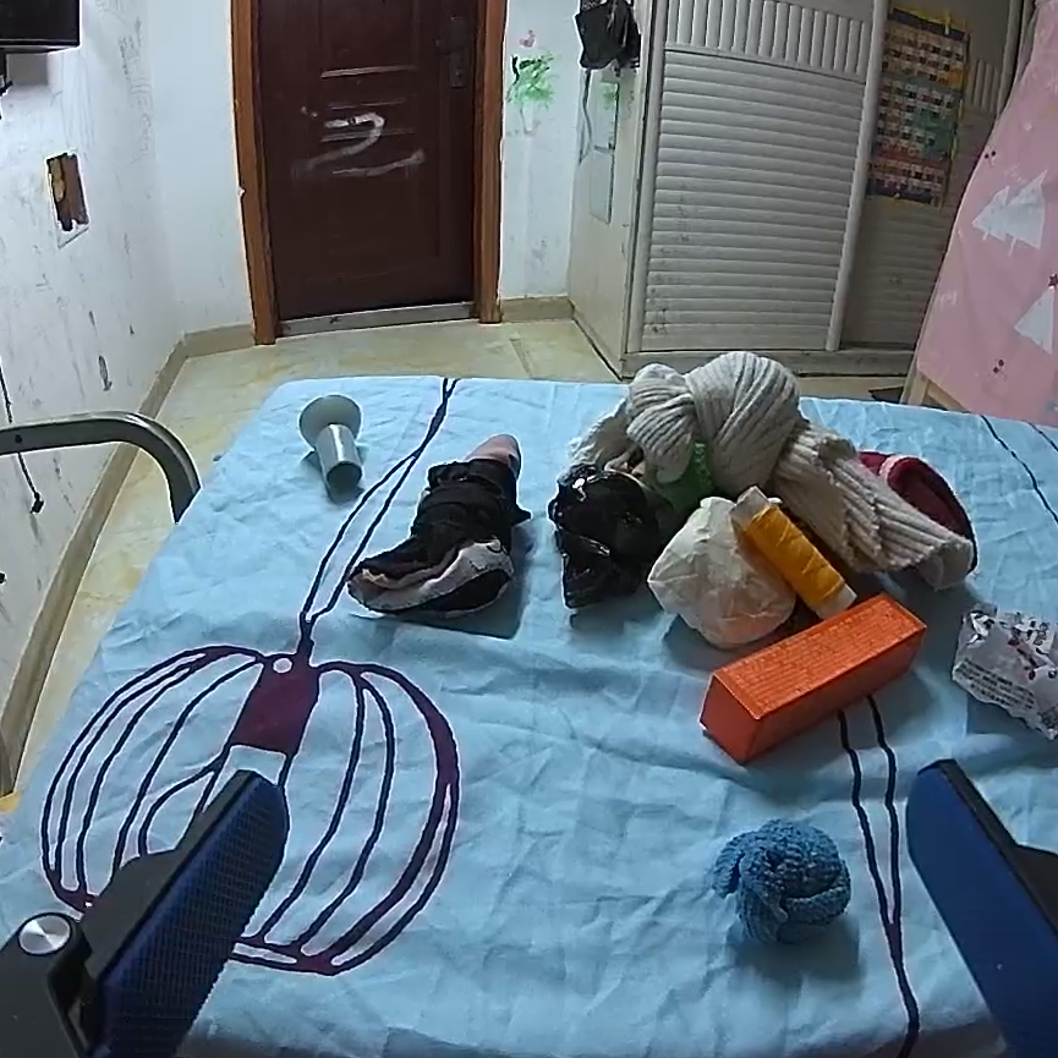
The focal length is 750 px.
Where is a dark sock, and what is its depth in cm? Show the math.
Location: (445, 548)
Edge pixels: (416, 505), (512, 580)
Size in the image = √((512 - 416)² + (580 - 505)²) = 122 px
Real size ≈ 4.8 cm
Depth = focal length × real size / size in the image = 750 × 4.8 / 122 = 29.5 cm
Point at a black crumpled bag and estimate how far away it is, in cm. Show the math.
Location: (607, 530)
Edge pixels: (603, 467), (626, 595)
Size in the image = √((626 - 603)² + (595 - 467)²) = 130 px
Real size ≈ 5.3 cm
Depth = focal length × real size / size in the image = 750 × 5.3 / 130 = 30.6 cm
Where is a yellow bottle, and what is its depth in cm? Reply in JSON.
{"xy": [796, 552], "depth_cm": 26.9}
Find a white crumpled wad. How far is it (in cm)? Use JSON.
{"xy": [723, 579], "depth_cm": 26.6}
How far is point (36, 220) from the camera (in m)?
1.144
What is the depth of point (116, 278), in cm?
169.0
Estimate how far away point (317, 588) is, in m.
0.293
